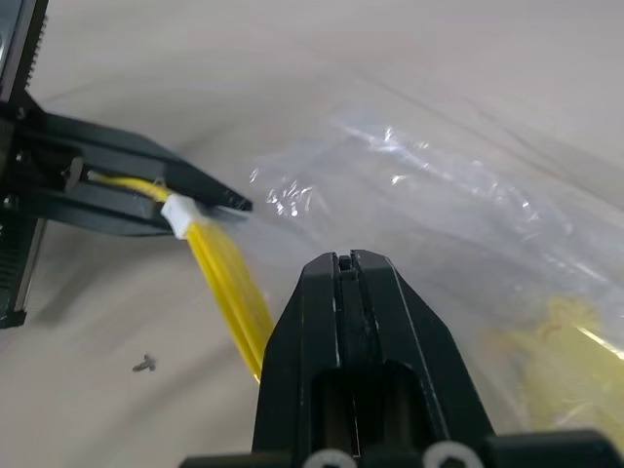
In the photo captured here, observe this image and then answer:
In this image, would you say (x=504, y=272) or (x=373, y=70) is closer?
(x=504, y=272)

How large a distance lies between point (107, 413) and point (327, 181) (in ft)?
0.418

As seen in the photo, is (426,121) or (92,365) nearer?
(92,365)

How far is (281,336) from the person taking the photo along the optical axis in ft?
0.218

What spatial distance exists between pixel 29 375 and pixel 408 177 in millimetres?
173

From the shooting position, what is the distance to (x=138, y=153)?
136 mm

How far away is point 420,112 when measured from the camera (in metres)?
0.225

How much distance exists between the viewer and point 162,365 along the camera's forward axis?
13.5 cm

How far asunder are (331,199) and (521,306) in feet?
0.292

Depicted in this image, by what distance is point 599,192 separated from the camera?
7.35 inches

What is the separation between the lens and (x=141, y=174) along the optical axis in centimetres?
13.8

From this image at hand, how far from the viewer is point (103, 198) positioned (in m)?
0.137

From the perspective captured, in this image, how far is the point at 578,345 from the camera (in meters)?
0.139

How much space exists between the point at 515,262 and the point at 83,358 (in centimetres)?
17.0

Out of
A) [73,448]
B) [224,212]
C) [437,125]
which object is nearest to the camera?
[73,448]

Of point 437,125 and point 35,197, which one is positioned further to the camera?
point 437,125

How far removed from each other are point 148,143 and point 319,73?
153 mm

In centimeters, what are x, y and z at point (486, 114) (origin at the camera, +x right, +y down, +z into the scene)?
(10.5, -7.0, 22.6)

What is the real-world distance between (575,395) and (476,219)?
7.7cm

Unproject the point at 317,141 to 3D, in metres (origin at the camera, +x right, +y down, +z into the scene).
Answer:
(0.005, -0.049, 0.205)

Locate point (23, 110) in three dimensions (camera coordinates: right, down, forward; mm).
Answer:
(-93, -41, 126)

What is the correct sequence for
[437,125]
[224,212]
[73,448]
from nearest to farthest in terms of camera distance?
[73,448], [224,212], [437,125]

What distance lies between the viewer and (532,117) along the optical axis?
22.5 centimetres
